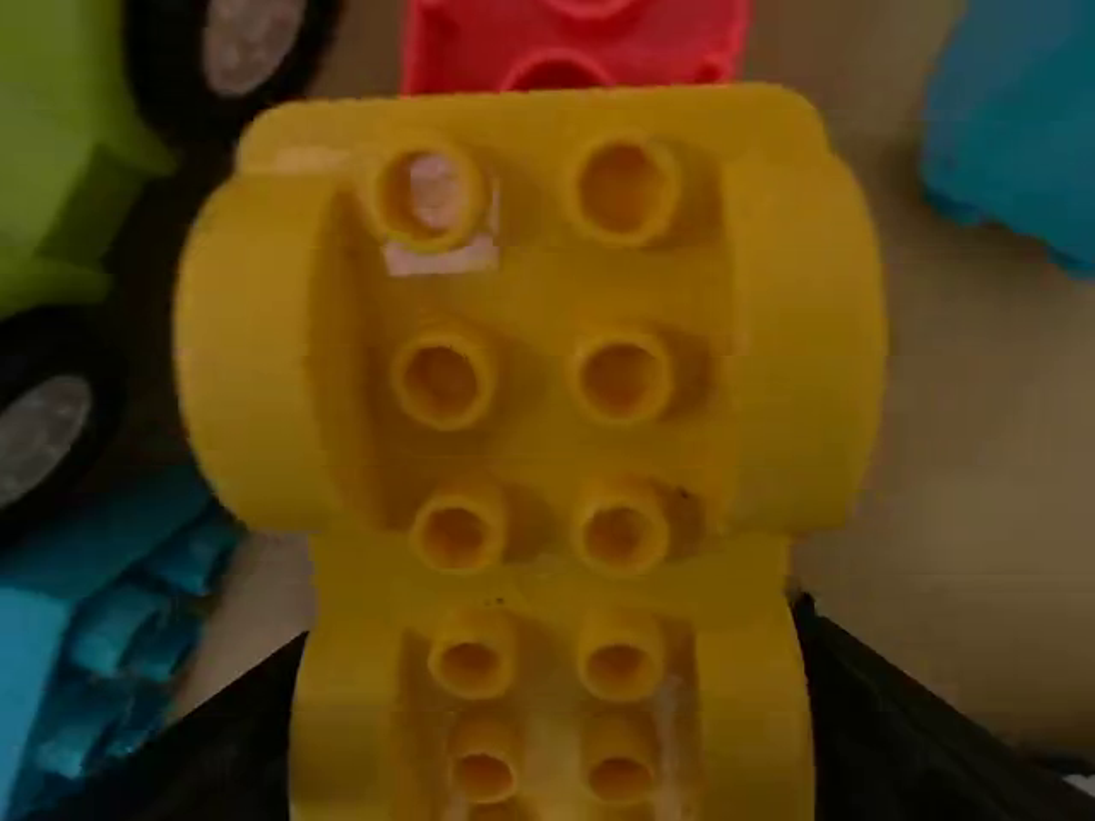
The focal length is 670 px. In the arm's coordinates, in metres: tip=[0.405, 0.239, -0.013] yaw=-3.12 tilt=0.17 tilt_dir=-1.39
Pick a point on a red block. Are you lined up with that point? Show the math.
Red block: pixel (574, 35)
Where the gripper would land: (565, 659)
Error right in the picture ~ 0.002 m
Error up in the picture ~ 0.078 m
Picture right, in the arm's axes = (cos(yaw), sin(yaw)) = (cos(-3.12), sin(-3.12)) = (-1.000, -0.022)
Picture up, in the arm's axes = (-sin(yaw), cos(yaw)) = (0.022, -1.000)
Move = error right * picture right + error up * picture up = 0.002 * (-1.000, -0.022) + 0.078 * (0.022, -1.000) = (0.000, -0.078) m
Target = tip + move = (0.405, 0.239) + (0.000, -0.078) = (0.405, 0.161) m
Distance to move = sqrt(0.000**2 + (-0.078)**2) = 0.078 m
Lined up (within 0.02 m)? 0.078 >= 0.02, so no
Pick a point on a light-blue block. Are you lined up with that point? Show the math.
Light-blue block: pixel (86, 635)
Where the gripper would land: (565, 659)
Error right in the picture ~ -0.054 m
Error up in the picture ~ 0.016 m
Picture right, in the arm's axes = (cos(yaw), sin(yaw)) = (cos(-3.12), sin(-3.12)) = (-1.000, -0.022)
Picture up, in the arm's axes = (-sin(yaw), cos(yaw)) = (0.022, -1.000)
Move = error right * picture right + error up * picture up = -0.054 * (-1.000, -0.022) + 0.016 * (0.022, -1.000) = (0.054, -0.015) m
Target = tip + move = (0.405, 0.239) + (0.054, -0.015) = (0.459, 0.224) m
Distance to move = sqrt(0.054**2 + (-0.015)**2) = 0.056 m
Lined up (within 0.02 m)? 0.056 >= 0.02, so no
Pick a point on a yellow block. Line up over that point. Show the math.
Yellow block: pixel (532, 342)
Where the gripper would land: (565, 659)
Error right in the picture ~ -0.002 m
Error up in the picture ~ 0.050 m
Picture right, in the arm's axes = (cos(yaw), sin(yaw)) = (cos(-3.12), sin(-3.12)) = (-1.000, -0.022)
Picture up, in the arm's axes = (-sin(yaw), cos(yaw)) = (0.022, -1.000)
Move = error right * picture right + error up * picture up = -0.002 * (-1.000, -0.022) + 0.050 * (0.022, -1.000) = (0.003, -0.050) m
Target = tip + move = (0.405, 0.239) + (0.003, -0.050) = (0.408, 0.189) m
Distance to move = sqrt(0.003**2 + (-0.050)**2) = 0.050 m
Lined up before the move (within 0.02 m)? 0.050 >= 0.02, so no
